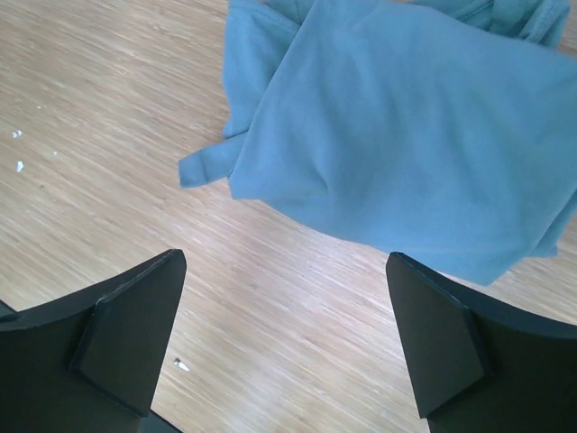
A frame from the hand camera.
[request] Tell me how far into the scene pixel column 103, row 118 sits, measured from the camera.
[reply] The depth is 41.4 cm.
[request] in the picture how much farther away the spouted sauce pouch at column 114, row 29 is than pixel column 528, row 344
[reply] I don't see a spouted sauce pouch.
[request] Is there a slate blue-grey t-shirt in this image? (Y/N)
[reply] Y
